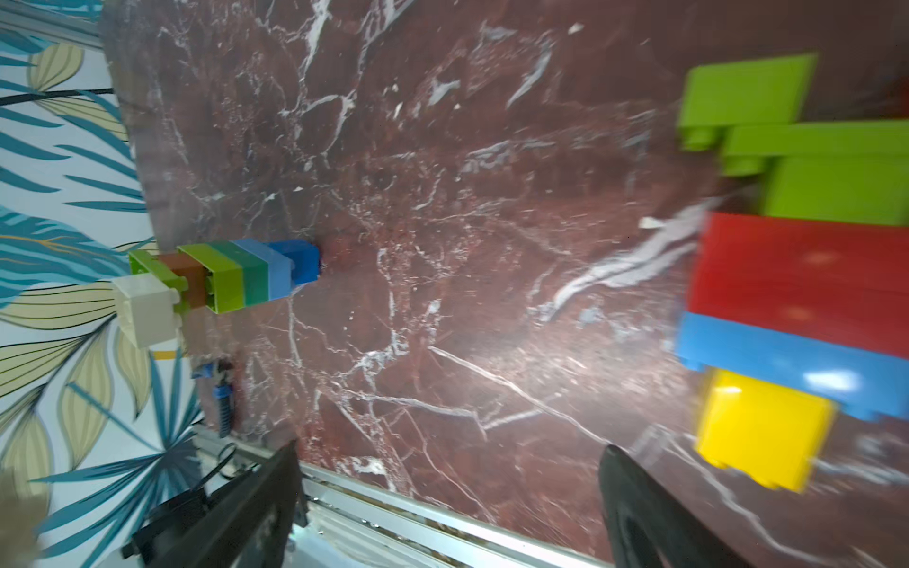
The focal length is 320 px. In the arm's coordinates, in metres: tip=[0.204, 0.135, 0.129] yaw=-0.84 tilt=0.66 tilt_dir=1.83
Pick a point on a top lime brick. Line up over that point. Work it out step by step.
Top lime brick: at (755, 91)
Going straight down, the gripper lands at: (564, 336)
Gap right in the image ≈ 0.067 m
Gap up in the image ≈ 0.108 m
Image right, in the arm's axes = (cos(yaw), sin(yaw)) = (cos(-0.84), sin(-0.84)) = (0.667, -0.745)
Image up, in the arm's axes = (-sin(yaw), cos(yaw)) = (0.745, 0.667)
Move = gap right × image right + gap up × image up = 0.067 × (0.667, -0.745) + 0.108 × (0.745, 0.667) = (0.125, 0.022) m
Goal = tip + move = (0.204, 0.135) + (0.125, 0.022) = (0.329, 0.157) m
Length of the move = √(0.125² + 0.022²) = 0.127 m
Already lined up (within 0.02 m)? 0.127 ≥ 0.02, so no
